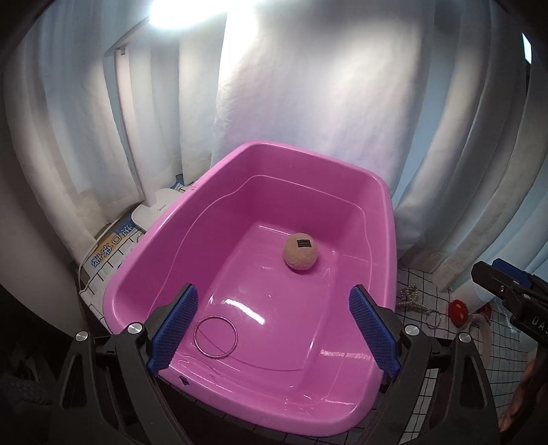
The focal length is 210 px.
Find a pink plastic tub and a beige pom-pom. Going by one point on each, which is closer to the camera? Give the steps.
Pink plastic tub: pixel (301, 371), depth: about 26.6 cm
Beige pom-pom: pixel (299, 248), depth: about 37.6 cm
Compare the depths: 26.6 < 37.6
Answer: pink plastic tub
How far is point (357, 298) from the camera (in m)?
0.102
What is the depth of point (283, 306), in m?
0.338
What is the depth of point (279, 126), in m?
0.347
